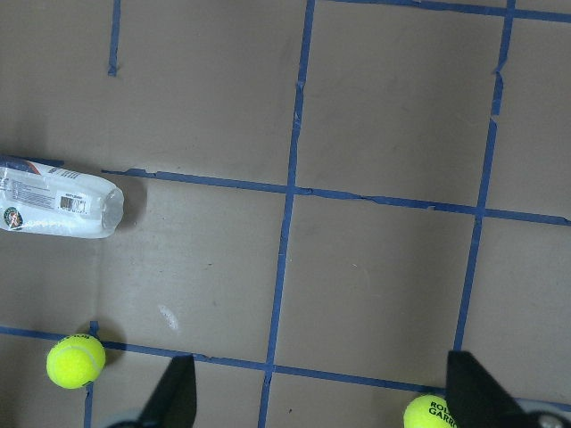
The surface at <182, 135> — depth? 52.8 cm
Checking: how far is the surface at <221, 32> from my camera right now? 51.2 cm
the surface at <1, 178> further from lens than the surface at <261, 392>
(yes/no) no
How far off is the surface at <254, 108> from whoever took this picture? 51.8 cm
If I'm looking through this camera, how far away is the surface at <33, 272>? 56.1 cm
